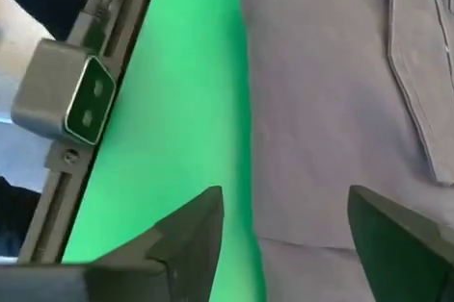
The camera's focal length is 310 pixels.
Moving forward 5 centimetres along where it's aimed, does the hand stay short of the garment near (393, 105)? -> Yes
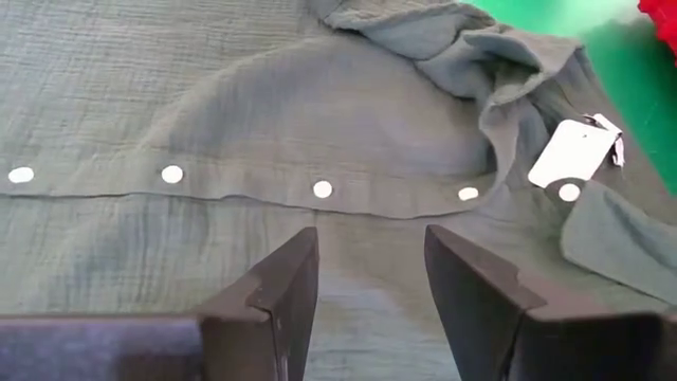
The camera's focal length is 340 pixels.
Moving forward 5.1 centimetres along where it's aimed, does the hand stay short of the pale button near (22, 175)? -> Yes
